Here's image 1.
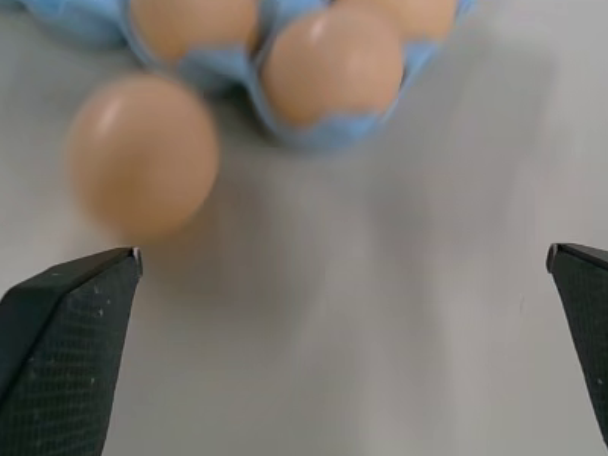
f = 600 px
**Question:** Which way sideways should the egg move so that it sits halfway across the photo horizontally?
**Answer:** right

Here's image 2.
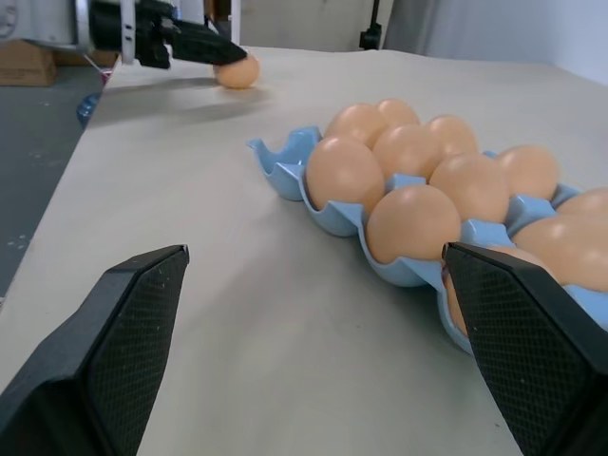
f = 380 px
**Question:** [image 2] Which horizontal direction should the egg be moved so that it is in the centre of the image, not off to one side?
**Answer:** left

